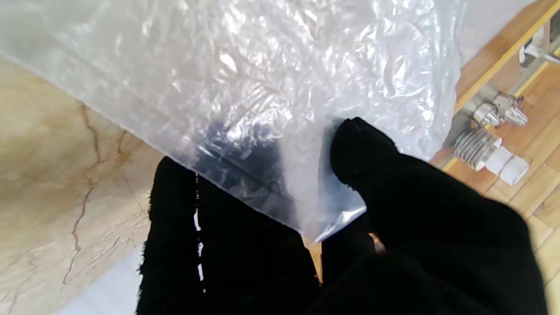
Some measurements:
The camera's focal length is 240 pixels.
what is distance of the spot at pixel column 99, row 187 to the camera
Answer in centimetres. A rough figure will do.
17 centimetres
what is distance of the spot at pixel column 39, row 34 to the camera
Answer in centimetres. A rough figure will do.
7 centimetres
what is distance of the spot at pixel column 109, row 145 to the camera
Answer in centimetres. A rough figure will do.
14 centimetres
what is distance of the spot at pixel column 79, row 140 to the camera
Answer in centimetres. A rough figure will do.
13 centimetres
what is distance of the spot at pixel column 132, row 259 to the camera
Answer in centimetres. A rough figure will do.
33 centimetres
